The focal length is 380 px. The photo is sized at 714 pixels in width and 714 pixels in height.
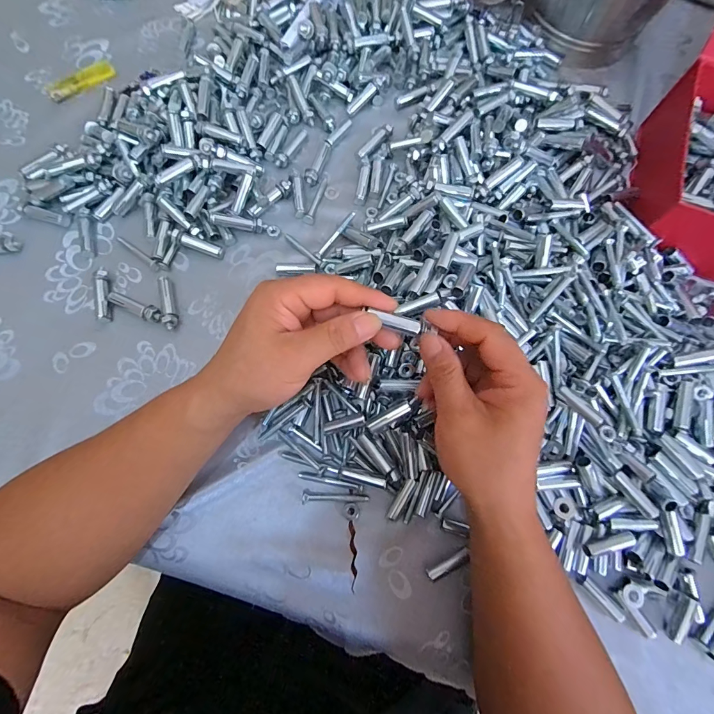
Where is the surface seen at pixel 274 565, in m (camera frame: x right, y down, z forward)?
(-0.067, 0.170, 0.307)

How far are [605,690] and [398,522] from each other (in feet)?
0.526

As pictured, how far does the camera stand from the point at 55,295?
0.365 m

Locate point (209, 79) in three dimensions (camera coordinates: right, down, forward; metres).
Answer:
(-0.159, -0.300, 0.407)

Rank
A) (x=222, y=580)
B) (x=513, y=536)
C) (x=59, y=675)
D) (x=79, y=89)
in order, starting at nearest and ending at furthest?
(x=513, y=536), (x=222, y=580), (x=79, y=89), (x=59, y=675)

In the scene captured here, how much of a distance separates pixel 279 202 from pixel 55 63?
33.2cm

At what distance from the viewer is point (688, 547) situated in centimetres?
30.4

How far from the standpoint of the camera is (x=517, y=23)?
0.441m

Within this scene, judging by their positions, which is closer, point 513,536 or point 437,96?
point 513,536

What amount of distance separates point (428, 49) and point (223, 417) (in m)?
0.479

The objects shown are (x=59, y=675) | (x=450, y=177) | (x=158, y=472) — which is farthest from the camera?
(x=59, y=675)

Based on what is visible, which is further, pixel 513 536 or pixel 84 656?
pixel 84 656

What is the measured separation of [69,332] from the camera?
358mm

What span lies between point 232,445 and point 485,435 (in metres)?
0.219

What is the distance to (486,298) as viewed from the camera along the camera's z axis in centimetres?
31.8

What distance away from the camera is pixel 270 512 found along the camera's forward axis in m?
0.319

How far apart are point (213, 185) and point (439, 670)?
1.576 ft

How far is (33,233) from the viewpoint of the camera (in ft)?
1.255

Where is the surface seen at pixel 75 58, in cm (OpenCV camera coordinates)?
(-33.4, -35.4, 44.6)

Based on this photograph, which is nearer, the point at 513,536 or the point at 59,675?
the point at 513,536

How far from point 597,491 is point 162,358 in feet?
1.305

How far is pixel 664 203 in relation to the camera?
1.126 ft

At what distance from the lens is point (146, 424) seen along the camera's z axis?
0.257 meters
